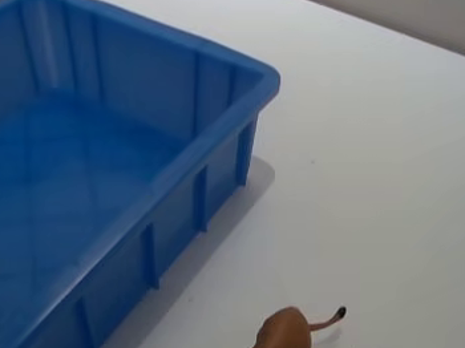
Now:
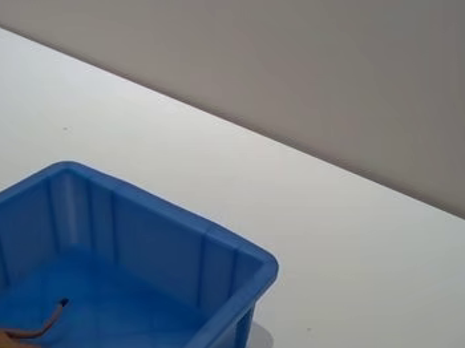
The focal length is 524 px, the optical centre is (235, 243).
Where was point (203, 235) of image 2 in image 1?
[197, 51]
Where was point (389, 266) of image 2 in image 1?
[392, 102]
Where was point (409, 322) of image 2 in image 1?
[415, 153]
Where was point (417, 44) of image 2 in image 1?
out of view
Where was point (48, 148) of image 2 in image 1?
out of view
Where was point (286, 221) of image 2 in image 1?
[281, 61]
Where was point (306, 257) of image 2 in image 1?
[304, 94]
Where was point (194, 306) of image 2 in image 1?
[190, 140]
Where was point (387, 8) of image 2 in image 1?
out of view
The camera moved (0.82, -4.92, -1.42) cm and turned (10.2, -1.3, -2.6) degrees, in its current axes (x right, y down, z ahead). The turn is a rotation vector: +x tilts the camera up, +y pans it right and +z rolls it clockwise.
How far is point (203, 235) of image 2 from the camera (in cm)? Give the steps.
In image 1: (197, 51)
Lens distortion: small
Corrected for the turn = (197, 51) rotated by (-10.2, 1.3, 2.6) degrees = (217, 150)
Disparity in y = 150 - 235 = -85 px
Pixels from centre = 150 - 243 = -93 px
Depth = (focal length * move down - pixels from centre * move ahead) / disparity = (524 * (-4.92) - (-93) * (-1.42)) / (-85) = (-2578.08 - 132.06) / (-85) = -2710.14 / (-85) = 31.9 cm
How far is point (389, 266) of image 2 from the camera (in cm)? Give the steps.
In image 1: (392, 102)
Lens distortion: small
Corrected for the turn = (392, 102) rotated by (-10.2, 1.3, 2.6) degrees = (404, 205)
Disparity in y = 205 - 266 = -61 px
Pixels from centre = 205 - 243 = -38 px
Depth = (focal length * move down - pixels from centre * move ahead) / disparity = (524 * (-4.92) - (-38) * (-1.42)) / (-61) = (-2578.08 - 53.96) / (-61) = -2632.04 / (-61) = 43.1 cm
